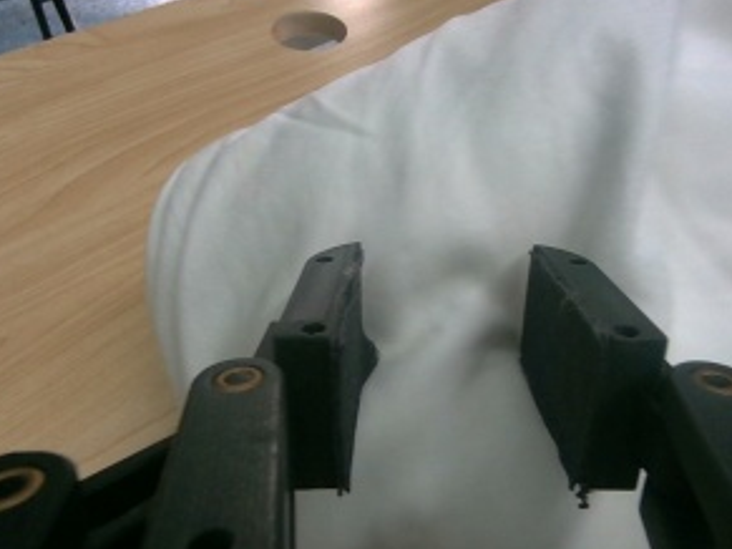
Please estimate how far the spot at <635, 263> lies from the cloth @ <640, 162>.
=> About 2.5cm, straight-line.
camera to the spot at <109, 434> longer than camera to the cloth @ <640, 162>? Return a boolean.
=> True
Estimate how far from the lens the spot at <594, 411> is.
=> I'd say 7.6cm.
